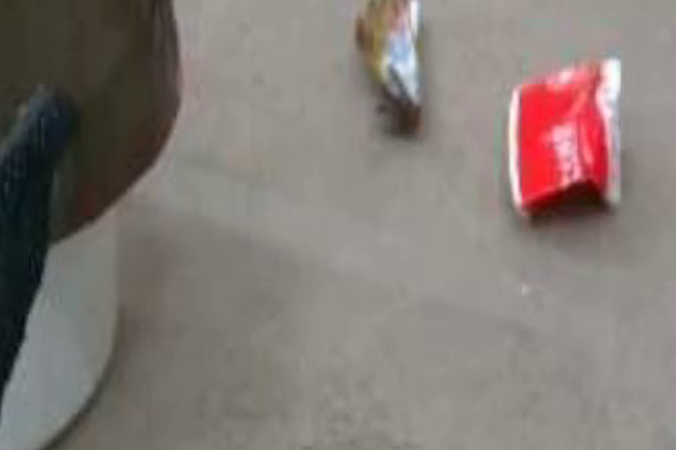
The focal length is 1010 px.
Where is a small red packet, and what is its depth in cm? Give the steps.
Location: (564, 128)
Opposite edges: (508, 138), (619, 138)
Apparent size = 619 − 508 = 111 px
Real size ≈ 9.4 cm
Distance from the camera = focal length × real size ÷ apparent size = 1010 × 9.4 ÷ 111 = 85.5 cm
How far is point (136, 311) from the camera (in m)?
0.683
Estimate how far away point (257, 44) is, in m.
0.968
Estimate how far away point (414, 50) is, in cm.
96.0
